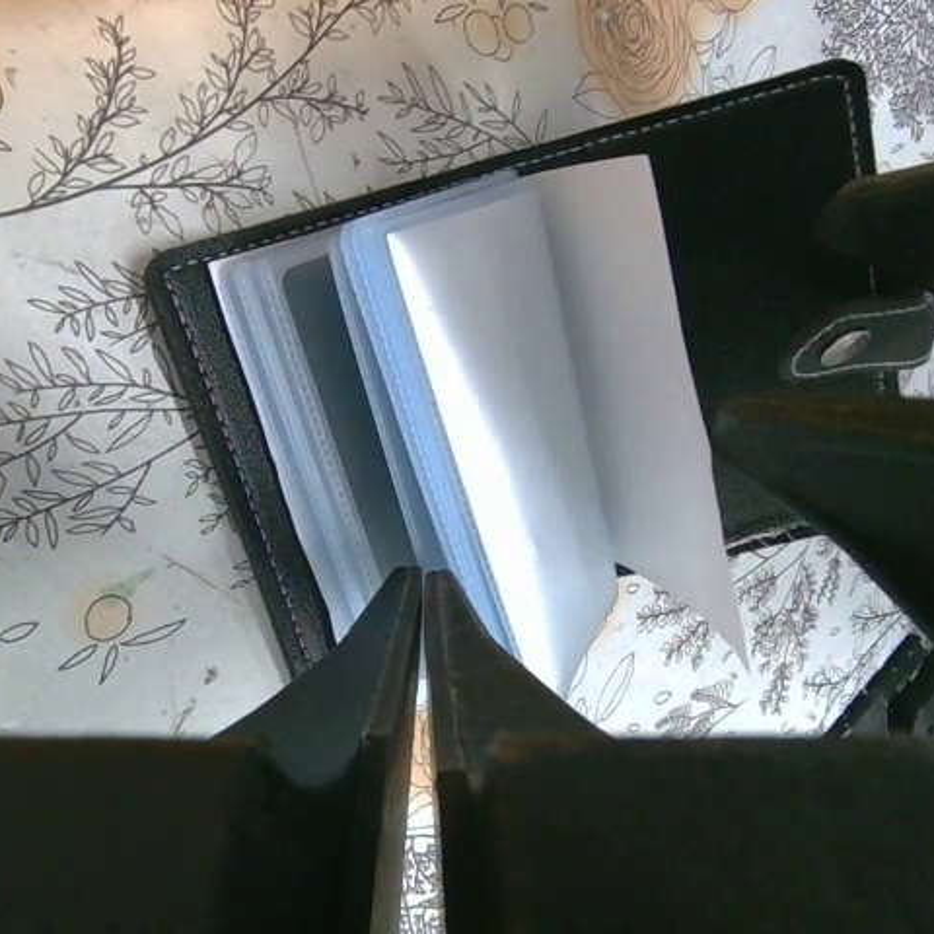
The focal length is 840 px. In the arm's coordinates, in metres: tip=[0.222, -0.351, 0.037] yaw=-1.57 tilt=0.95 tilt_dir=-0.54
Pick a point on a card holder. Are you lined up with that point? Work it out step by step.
Card holder: pixel (755, 150)
Where the gripper would land if lowered vertically: (343, 554)
Gap right in the picture ≈ 0.072 m
Gap up in the picture ≈ 0.083 m
Picture right, in the arm's axes = (cos(yaw), sin(yaw)) = (cos(-1.57), sin(-1.57)) = (0.001, -1.000)
Picture up, in the arm's axes = (-sin(yaw), cos(yaw)) = (1.000, 0.001)
Move = gap right × picture right + gap up × picture up = 0.072 × (0.001, -1.000) + 0.083 × (1.000, 0.001) = (0.083, -0.072) m
Target = tip + move = (0.222, -0.351) + (0.083, -0.072) = (0.305, -0.423) m
Distance to move = √(0.083² + (-0.072)²) = 0.110 m
Lined up (within 0.02 m)? 0.110 ≥ 0.02, so no
